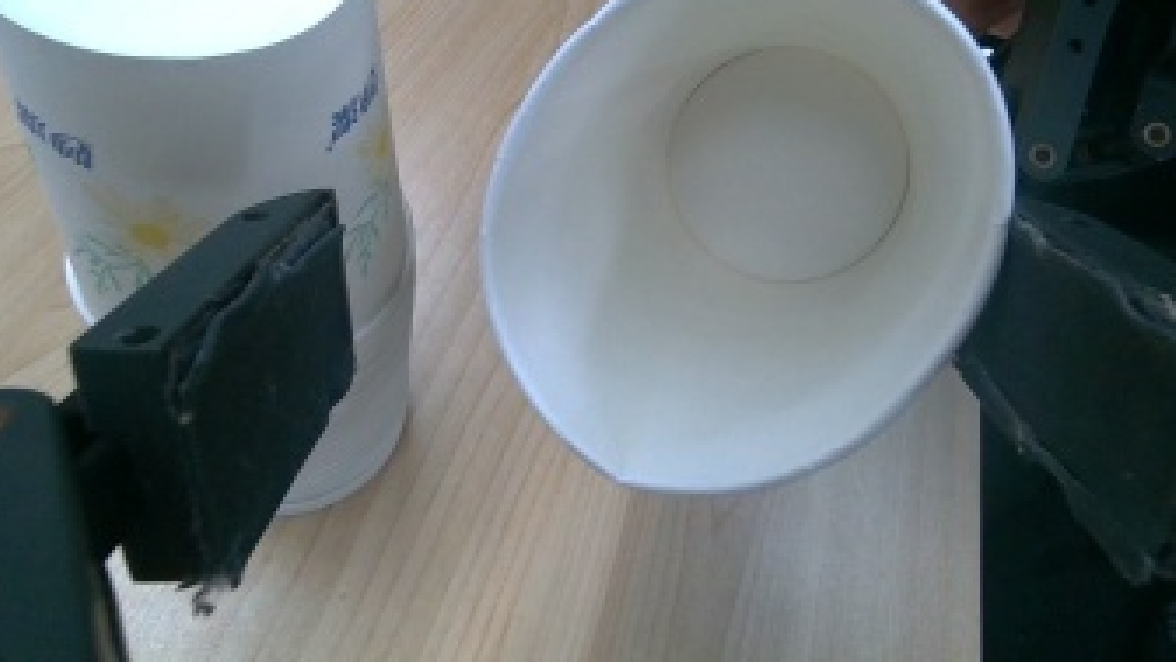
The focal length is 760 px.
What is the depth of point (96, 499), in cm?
6.4
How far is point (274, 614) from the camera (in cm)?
21.6
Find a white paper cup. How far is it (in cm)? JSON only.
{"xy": [750, 197], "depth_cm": 12.4}
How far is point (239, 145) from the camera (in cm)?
11.2
